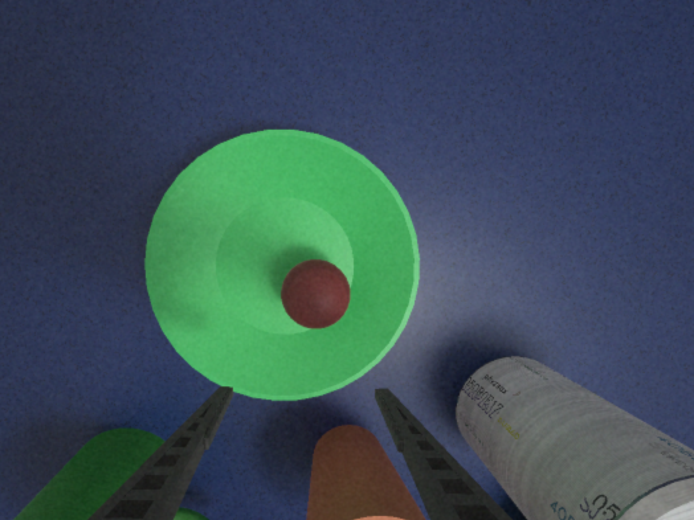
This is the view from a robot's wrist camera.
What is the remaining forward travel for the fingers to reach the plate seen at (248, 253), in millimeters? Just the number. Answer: 64
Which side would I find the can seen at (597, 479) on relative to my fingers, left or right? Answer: right
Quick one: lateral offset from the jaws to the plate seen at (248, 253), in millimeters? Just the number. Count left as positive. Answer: 35
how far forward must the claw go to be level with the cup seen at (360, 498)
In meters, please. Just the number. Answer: 0.006
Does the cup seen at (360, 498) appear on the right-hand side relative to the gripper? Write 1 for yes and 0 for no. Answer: 1
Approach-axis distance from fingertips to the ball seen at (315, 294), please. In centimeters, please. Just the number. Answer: 2.6
